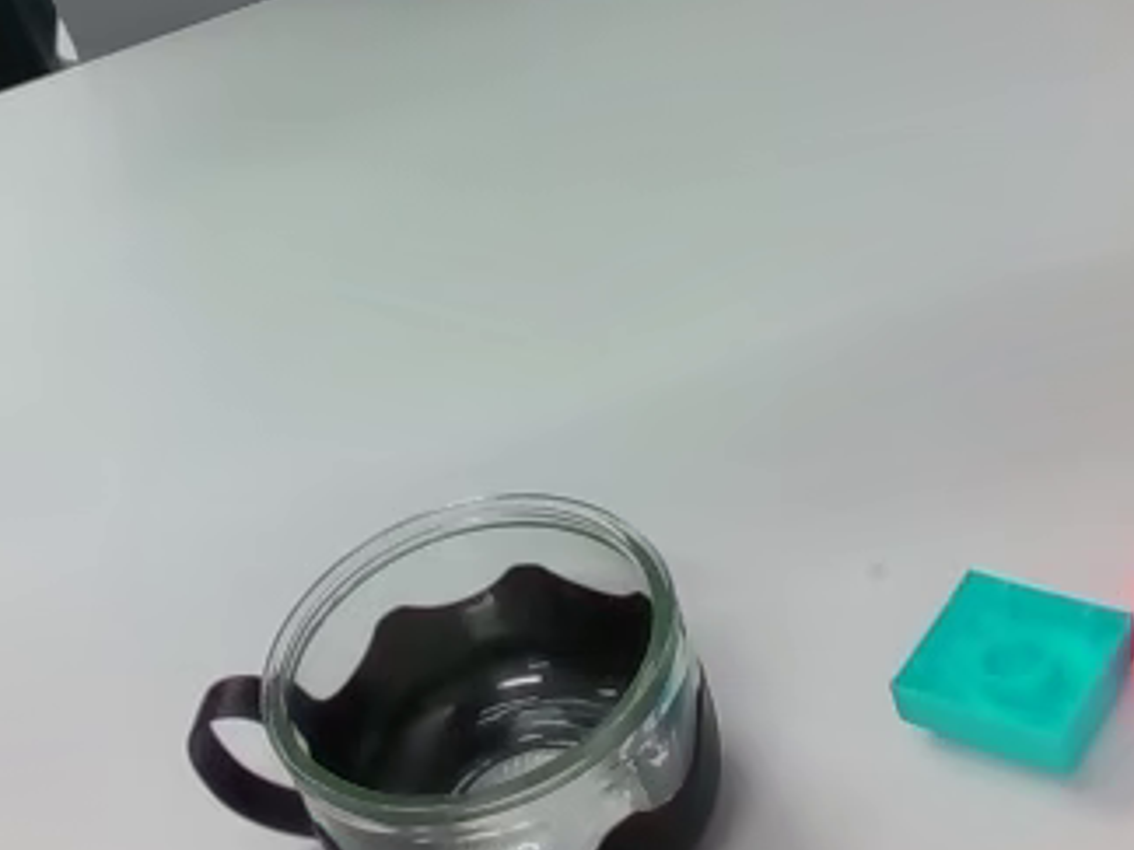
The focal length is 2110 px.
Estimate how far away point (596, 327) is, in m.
0.513
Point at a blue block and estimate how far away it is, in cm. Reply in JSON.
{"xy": [1013, 676], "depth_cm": 36.8}
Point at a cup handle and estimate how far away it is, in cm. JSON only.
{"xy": [267, 802], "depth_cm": 39.3}
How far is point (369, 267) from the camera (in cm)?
57.0
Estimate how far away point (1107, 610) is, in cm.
37.4
